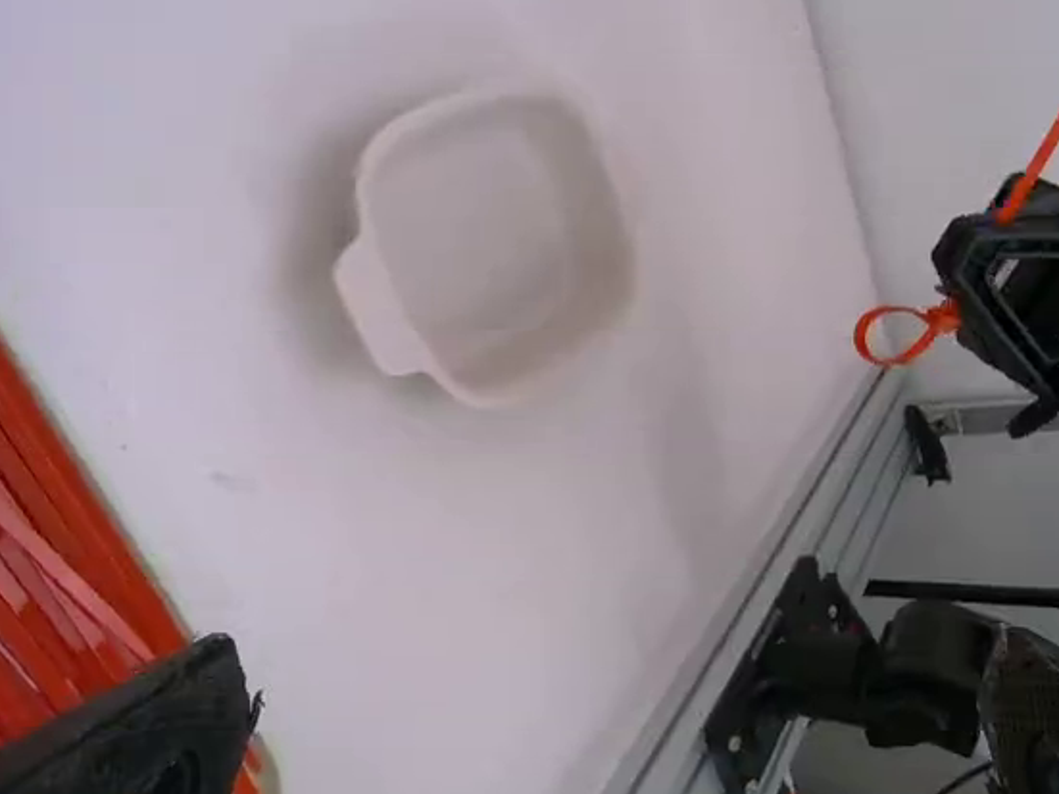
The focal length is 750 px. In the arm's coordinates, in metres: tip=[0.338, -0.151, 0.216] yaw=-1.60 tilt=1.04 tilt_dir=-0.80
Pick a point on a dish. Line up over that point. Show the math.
Dish: pixel (485, 248)
Where the gripper would land: (65, 606)
Error right in the picture ≈ 0.178 m
Error up in the picture ≈ 0.184 m
Picture right, in the arm's axes = (cos(yaw), sin(yaw)) = (cos(-1.60), sin(-1.60)) = (-0.029, -1.000)
Picture up, in the arm's axes = (-sin(yaw), cos(yaw)) = (1.000, -0.029)
Move = error right · picture right + error up · picture up = 0.178 · (-0.029, -1.000) + 0.184 · (1.000, -0.029) = (0.179, -0.183) m
Goal = tip + move = (0.338, -0.151) + (0.179, -0.183) = (0.517, -0.334) m
Length of the move = √(0.179² + (-0.183)²) = 0.256 m
Lined up before moving (within 0.02 m)? 0.256 ≥ 0.02, so no
